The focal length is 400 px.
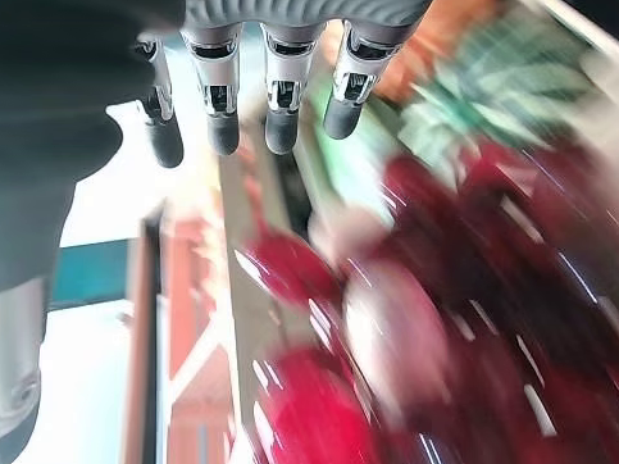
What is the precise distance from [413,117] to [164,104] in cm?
53.7

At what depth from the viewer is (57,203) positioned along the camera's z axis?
0.058 metres

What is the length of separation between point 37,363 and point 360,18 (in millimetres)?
94

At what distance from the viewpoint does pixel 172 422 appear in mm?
726

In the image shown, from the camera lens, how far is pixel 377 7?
3.32 inches

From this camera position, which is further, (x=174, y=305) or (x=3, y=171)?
(x=174, y=305)

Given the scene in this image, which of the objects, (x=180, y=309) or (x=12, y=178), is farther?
(x=180, y=309)

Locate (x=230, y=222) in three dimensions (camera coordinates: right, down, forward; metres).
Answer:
(-0.121, -0.014, 0.612)

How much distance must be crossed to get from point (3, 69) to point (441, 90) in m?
0.611

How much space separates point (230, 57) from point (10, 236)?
0.106m

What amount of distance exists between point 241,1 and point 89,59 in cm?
3.3

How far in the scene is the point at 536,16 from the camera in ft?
1.774

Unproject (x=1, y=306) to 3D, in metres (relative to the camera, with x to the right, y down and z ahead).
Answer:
(-0.048, 0.012, 0.058)

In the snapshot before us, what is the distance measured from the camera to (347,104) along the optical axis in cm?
16.4

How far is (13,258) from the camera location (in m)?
0.056

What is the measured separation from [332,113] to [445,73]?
0.474 meters

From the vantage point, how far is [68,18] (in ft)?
0.154

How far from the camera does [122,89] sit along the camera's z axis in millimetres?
58

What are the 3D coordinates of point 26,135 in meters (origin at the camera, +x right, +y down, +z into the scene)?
(-0.036, -0.012, 0.049)

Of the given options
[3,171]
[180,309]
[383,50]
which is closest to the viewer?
[3,171]

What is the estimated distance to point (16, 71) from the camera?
0.146ft

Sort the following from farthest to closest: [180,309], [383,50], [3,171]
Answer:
[180,309] → [383,50] → [3,171]

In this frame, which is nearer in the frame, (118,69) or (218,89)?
(118,69)
